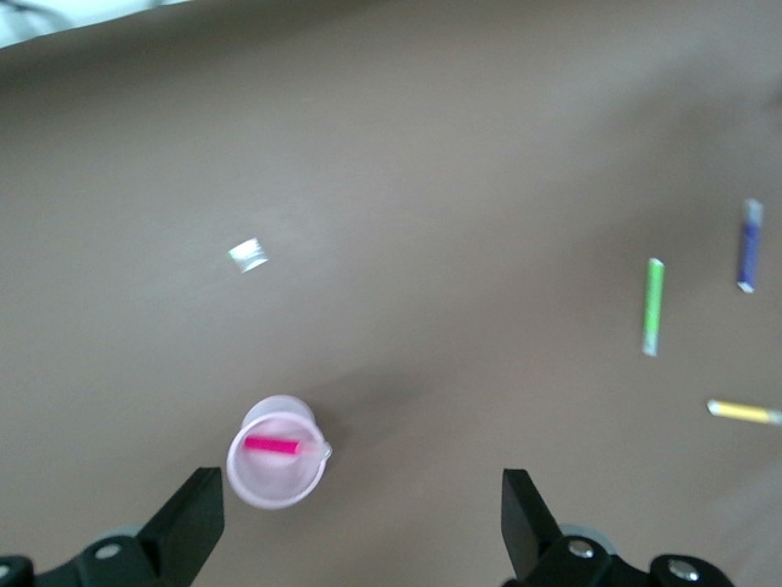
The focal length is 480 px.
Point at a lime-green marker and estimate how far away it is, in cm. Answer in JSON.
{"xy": [655, 274], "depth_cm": 65.2}
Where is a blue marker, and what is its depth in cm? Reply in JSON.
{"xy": [753, 208], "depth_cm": 70.1}
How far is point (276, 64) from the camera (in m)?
0.54
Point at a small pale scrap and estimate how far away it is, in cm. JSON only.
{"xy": [248, 256], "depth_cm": 53.6}
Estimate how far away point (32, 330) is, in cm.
48.5
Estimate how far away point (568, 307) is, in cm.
63.1
